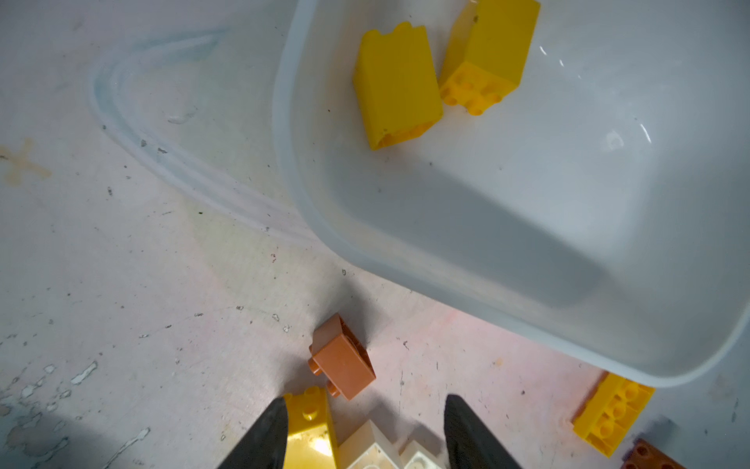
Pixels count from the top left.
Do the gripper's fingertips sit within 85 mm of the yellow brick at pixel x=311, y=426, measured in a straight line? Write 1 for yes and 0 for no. 1
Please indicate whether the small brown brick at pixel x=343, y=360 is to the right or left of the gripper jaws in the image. left
